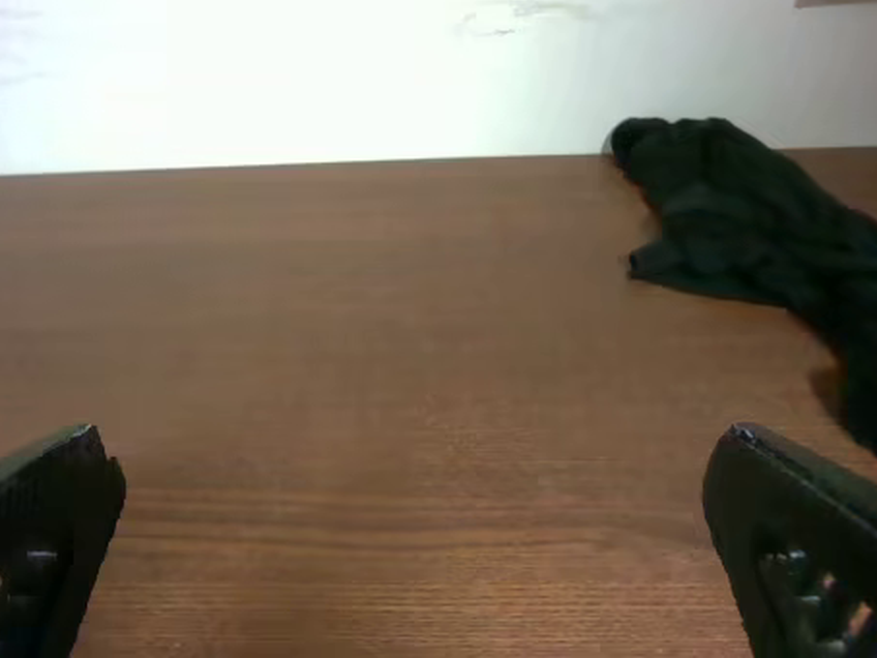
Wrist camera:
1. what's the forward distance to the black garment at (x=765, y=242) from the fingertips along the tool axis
Looks like 34.0 centimeters.
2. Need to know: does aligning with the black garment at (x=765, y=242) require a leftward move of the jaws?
no
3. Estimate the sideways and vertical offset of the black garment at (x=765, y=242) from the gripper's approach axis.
Go 24.4 centimeters right and 6.7 centimeters down.
